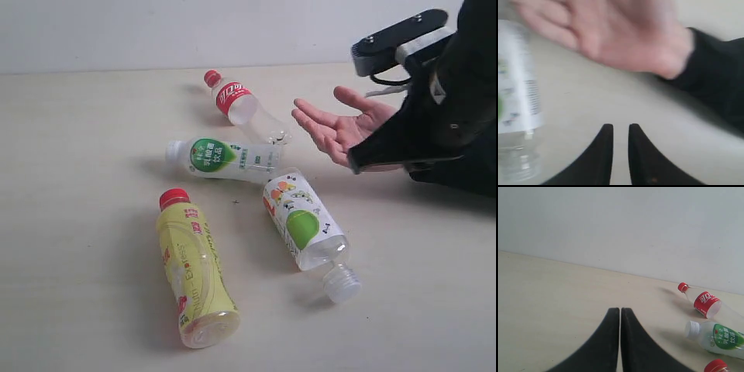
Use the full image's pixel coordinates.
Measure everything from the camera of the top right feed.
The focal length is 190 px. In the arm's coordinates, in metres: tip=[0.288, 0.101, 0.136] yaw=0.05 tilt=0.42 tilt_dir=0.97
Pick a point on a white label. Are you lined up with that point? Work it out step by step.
White label: pixel (515, 100)
Spot straight below the gripper: (590, 104)
Offset right in the picture ≈ -0.097 m
Offset up in the picture ≈ 0.007 m
Picture right, in the arm's axes = (cos(yaw), sin(yaw)) = (cos(0.05), sin(0.05)) = (0.999, 0.050)
Picture up, in the arm's axes = (-sin(yaw), cos(yaw)) = (-0.050, 0.999)
Move = offset right · picture right + offset up · picture up = -0.097 · (0.999, 0.050) + 0.007 · (-0.050, 0.999) = (-0.097, 0.002) m
Target = tip + move = (0.288, 0.101) + (-0.097, 0.002) = (0.191, 0.103) m
Length of the move = √((-0.097)² + 0.002²) = 0.097 m
Lined up (within 0.02 m)? 0.097 ≥ 0.02, so no
